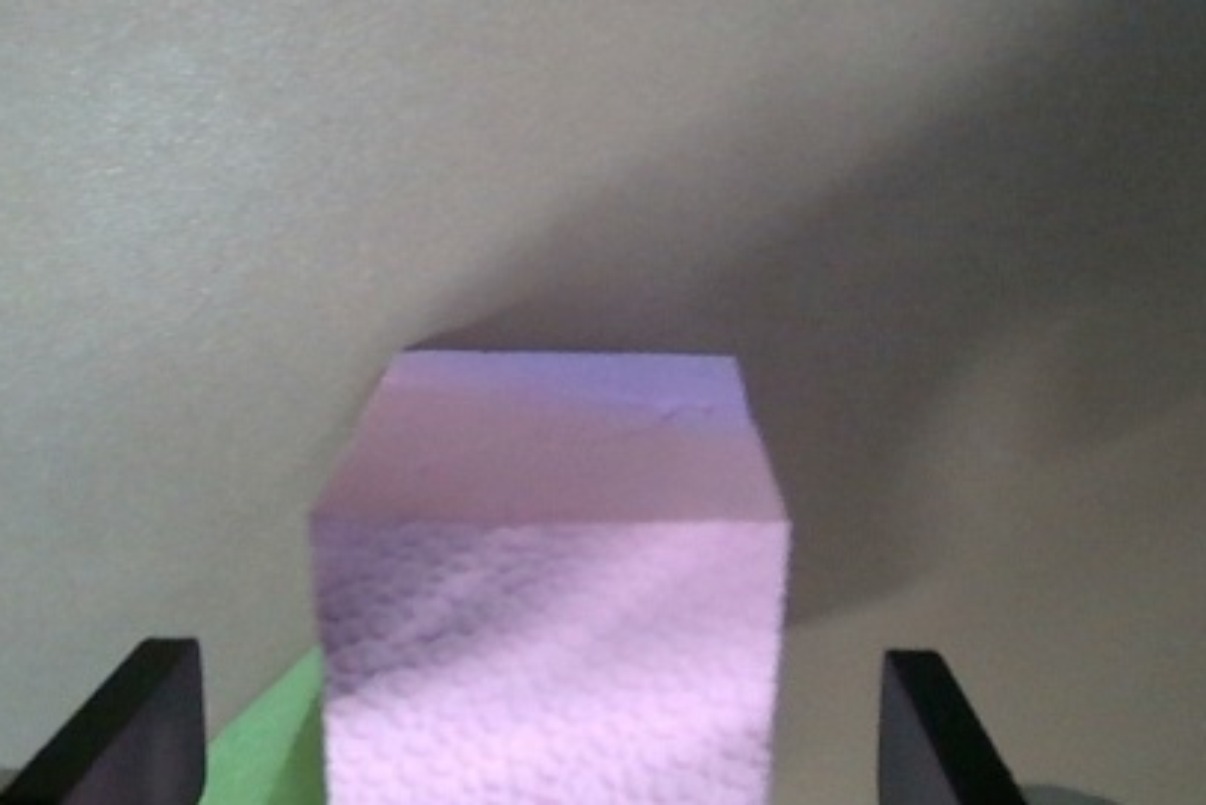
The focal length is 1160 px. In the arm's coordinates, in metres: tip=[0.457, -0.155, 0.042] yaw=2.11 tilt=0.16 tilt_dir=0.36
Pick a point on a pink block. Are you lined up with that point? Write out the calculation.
Pink block: pixel (551, 545)
Spot straight below the gripper: (543, 709)
Gap right in the image: about 0.004 m
Gap up in the image: about 0.034 m
Image right, in the arm's axes = (cos(yaw), sin(yaw)) = (cos(2.11), sin(2.11)) = (-0.513, 0.858)
Image up, in the arm's axes = (-sin(yaw), cos(yaw)) = (-0.858, -0.513)
Move = gap right * image right + gap up * image up = 0.004 * (-0.513, 0.858) + 0.034 * (-0.858, -0.513) = (-0.031, -0.014) m
Goal = tip + move = (0.457, -0.155) + (-0.031, -0.014) = (0.426, -0.169) m
Distance to move = sqrt((-0.031)^2 + (-0.014)^2) = 0.034 m
Lined up (within 0.02 m)? 0.034 >= 0.02, so no
